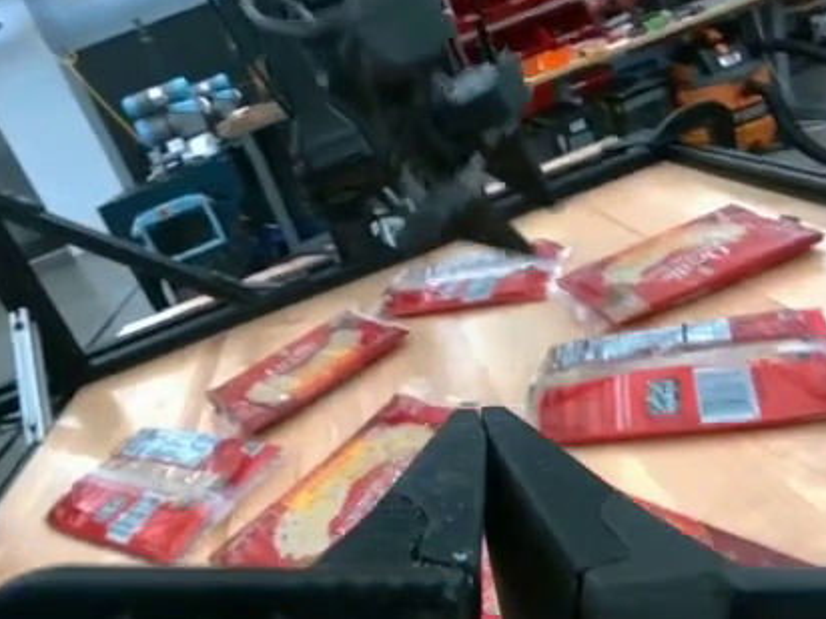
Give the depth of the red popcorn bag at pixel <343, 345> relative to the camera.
The camera is separated from the red popcorn bag at pixel <343, 345> by 0.543 metres.

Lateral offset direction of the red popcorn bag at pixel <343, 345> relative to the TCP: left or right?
To center on the red popcorn bag at pixel <343, 345>, the arm must translate left.

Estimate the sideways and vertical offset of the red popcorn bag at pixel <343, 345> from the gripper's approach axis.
The sideways and vertical offset from the gripper's axis to the red popcorn bag at pixel <343, 345> is 0.068 metres to the left and 0.152 metres down.

